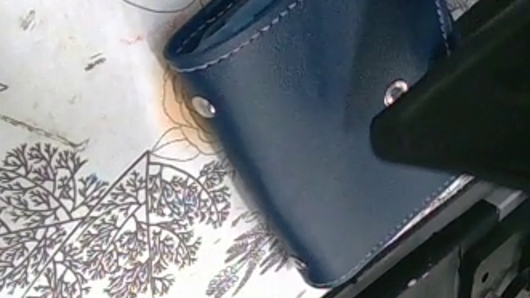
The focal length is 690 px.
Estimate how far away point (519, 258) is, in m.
0.373
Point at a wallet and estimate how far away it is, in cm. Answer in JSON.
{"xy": [319, 72], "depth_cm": 18.7}
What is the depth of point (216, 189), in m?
0.203
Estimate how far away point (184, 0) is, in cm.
16.7
